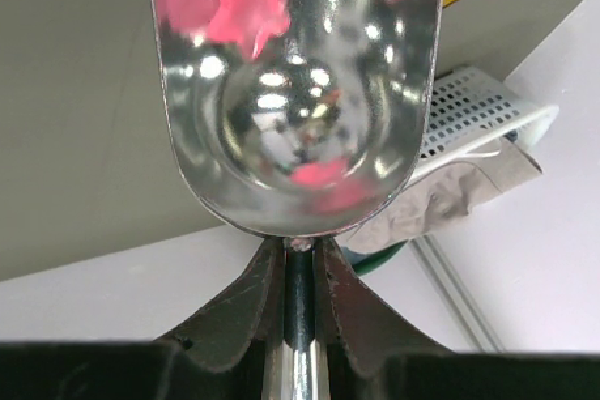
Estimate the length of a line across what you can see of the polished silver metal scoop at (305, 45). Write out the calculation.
Real span ≈ 6.2 cm
Edges: (158, 45), (435, 45)
Span in the image = 435 - 158 = 277 px
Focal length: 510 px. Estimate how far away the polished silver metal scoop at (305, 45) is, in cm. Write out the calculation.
Depth = focal length × real span / span in the image = 510 × 6.2 / 277 = 11.4 cm
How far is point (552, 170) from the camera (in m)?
0.669
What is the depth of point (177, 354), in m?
0.034
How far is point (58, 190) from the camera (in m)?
0.416
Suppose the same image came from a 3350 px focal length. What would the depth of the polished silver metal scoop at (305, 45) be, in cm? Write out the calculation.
Depth = focal length × real span / span in the image = 3350 × 6.2 / 277 = 75.0 cm
